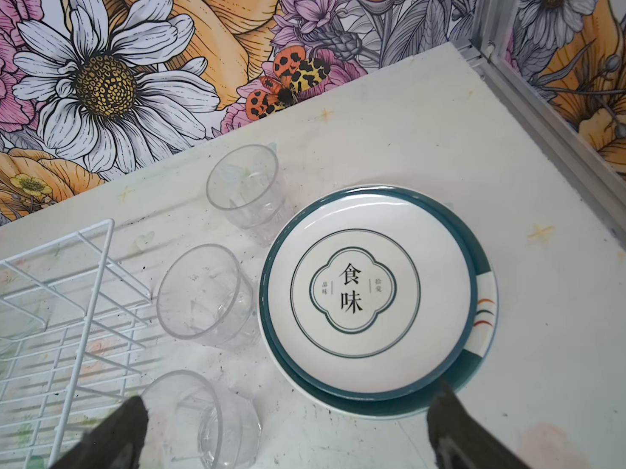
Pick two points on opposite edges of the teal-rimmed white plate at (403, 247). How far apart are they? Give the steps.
True size ≈ 19.2 cm
Opposite edges: (276, 361), (476, 239)
Size in the image = √((476 - 276)² + (361 - 239)²) = 234 px
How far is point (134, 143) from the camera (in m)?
0.525
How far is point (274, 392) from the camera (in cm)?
27.8
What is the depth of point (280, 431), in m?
0.259
